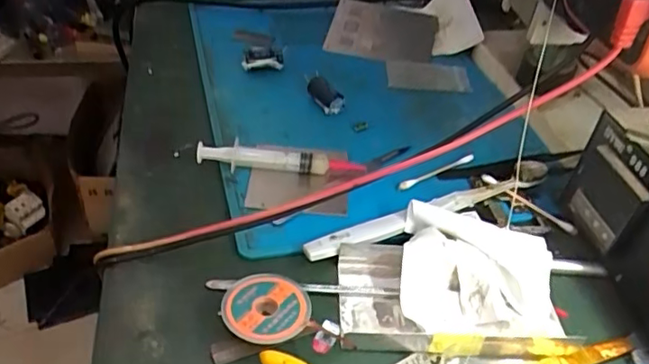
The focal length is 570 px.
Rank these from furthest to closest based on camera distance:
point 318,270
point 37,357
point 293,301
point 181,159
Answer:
point 37,357 → point 181,159 → point 318,270 → point 293,301

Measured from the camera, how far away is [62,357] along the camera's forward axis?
109.6 centimetres

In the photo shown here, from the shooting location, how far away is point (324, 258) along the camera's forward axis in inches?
13.23

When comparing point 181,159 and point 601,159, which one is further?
point 181,159

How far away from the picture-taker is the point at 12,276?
1171 mm

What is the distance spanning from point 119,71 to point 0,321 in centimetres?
57.8

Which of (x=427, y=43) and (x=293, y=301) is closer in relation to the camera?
(x=293, y=301)

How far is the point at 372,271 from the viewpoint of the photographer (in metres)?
0.34

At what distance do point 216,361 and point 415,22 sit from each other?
1.225ft

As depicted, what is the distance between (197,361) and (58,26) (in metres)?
0.88

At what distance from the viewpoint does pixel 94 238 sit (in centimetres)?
126.0

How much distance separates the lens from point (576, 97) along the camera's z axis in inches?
18.41

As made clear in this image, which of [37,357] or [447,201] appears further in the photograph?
[37,357]

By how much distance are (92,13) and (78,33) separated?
42 millimetres

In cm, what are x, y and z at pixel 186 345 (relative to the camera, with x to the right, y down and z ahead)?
(-7.1, 8.4, 29.3)

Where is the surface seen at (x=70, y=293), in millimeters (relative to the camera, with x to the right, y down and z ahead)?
(-522, 229, 1177)

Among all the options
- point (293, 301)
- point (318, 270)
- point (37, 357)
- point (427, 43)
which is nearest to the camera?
point (293, 301)

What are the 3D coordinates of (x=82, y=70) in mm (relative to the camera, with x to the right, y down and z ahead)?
(-400, -184, 947)

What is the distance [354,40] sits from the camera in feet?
1.74

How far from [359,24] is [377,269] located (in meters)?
0.28

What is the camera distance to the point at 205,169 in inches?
15.59

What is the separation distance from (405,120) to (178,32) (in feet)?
0.84

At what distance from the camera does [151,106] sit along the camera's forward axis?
0.44m
